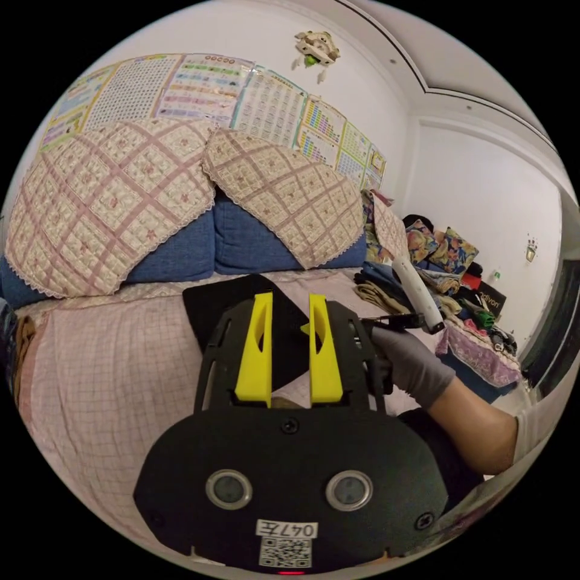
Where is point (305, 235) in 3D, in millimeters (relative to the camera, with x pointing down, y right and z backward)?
(-340, 80, -940)

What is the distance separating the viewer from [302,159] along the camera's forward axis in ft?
2.837

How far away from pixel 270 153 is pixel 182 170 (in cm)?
48.4

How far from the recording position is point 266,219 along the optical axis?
78.8 cm

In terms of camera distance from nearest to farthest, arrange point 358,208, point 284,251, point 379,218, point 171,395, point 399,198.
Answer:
point 171,395 → point 284,251 → point 358,208 → point 379,218 → point 399,198

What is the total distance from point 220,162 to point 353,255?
3.686ft

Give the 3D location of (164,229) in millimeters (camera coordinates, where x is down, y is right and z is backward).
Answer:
(-247, -479, -510)

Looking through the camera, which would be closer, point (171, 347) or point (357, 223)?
point (171, 347)

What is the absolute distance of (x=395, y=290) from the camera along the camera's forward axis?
0.907 metres

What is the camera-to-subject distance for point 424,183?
2.134 metres

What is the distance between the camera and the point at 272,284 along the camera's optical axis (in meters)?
0.765

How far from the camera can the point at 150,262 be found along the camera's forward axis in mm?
501

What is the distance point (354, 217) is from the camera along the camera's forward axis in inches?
49.84

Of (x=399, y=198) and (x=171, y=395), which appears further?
(x=399, y=198)

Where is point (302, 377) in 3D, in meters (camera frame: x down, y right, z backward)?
(0.209, 0.028, -0.398)

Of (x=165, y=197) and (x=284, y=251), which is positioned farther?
(x=284, y=251)

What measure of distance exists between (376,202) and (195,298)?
1.876 meters

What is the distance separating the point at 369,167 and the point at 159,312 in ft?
9.206

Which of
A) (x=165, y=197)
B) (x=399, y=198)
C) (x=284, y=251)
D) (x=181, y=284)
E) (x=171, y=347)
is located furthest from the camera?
(x=399, y=198)

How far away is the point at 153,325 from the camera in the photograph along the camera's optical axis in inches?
15.16

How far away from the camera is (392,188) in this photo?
242.5cm

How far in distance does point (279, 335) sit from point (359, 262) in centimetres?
118.0

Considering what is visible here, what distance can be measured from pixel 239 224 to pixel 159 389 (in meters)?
0.723
